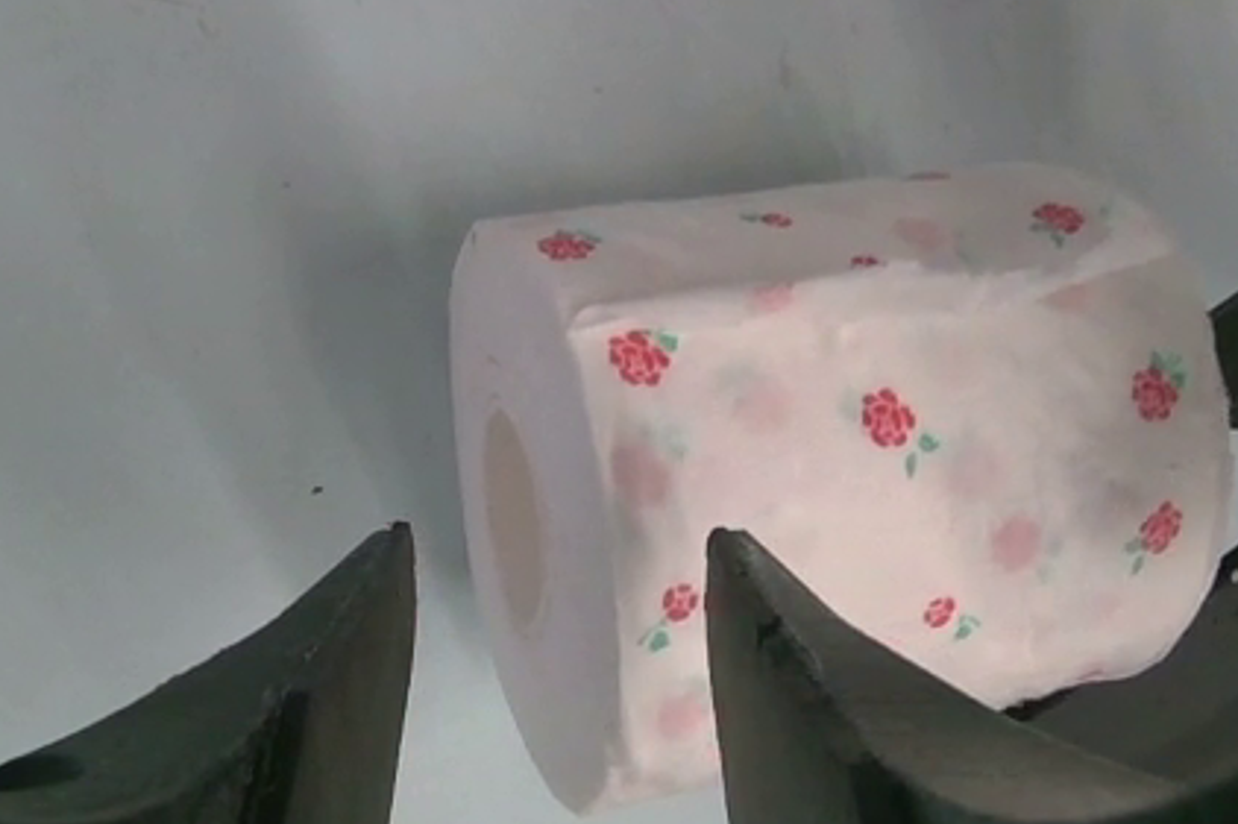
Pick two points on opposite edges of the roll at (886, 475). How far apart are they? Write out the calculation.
Actual size ≈ 13.8 cm
Edge pixels: (464, 525), (1227, 435)
Size in the image = √((1227 − 464)² + (525 − 435)²) = 768 px
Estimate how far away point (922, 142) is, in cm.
28.7
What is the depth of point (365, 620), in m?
0.11
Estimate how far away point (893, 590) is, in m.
0.18
